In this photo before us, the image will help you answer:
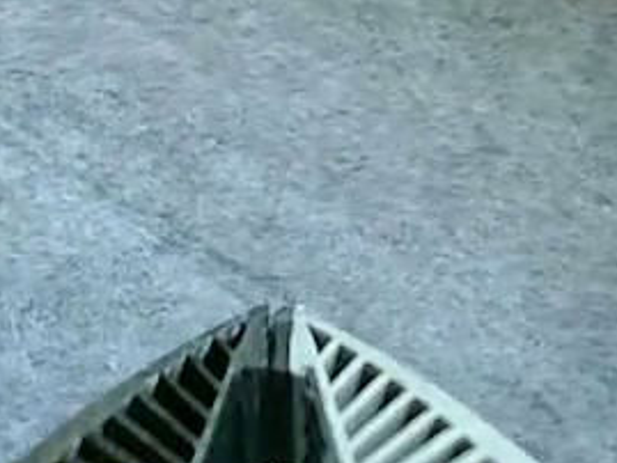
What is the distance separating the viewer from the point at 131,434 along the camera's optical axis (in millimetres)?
104

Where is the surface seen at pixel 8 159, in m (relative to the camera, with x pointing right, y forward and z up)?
(-0.067, 0.231, 0.016)

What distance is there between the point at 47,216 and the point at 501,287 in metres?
0.105

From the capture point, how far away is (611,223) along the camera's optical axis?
26.8 cm

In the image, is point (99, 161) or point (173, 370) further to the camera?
point (99, 161)

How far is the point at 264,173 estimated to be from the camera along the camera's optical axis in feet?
0.813

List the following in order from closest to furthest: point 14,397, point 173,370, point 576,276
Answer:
1. point 173,370
2. point 14,397
3. point 576,276

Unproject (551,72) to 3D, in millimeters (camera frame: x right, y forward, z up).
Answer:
(71, 300, 46)

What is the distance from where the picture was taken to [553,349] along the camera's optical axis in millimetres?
239

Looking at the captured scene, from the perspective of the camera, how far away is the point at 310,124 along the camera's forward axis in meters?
0.261

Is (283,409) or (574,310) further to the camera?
(574,310)

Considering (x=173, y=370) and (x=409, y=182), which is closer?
(x=173, y=370)

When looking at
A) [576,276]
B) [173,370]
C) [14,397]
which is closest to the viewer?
[173,370]

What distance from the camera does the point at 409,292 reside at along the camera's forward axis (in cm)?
23.8

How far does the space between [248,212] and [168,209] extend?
19 mm

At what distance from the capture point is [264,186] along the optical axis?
245 mm

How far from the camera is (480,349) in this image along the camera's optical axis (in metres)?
0.234

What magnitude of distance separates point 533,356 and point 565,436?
0.76 inches

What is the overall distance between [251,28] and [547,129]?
0.085 metres

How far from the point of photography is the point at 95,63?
0.838 feet

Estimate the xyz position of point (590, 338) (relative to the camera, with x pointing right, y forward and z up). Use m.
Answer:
(0.065, 0.244, -0.025)

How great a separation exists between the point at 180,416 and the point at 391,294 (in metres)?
0.129
